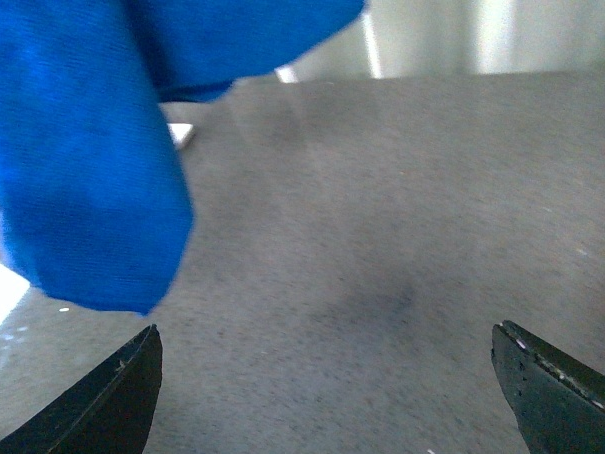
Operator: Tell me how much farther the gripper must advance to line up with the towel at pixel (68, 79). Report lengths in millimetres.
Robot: 131 mm
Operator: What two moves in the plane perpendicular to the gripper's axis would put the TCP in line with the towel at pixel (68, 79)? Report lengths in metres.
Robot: left by 0.114 m and up by 0.043 m
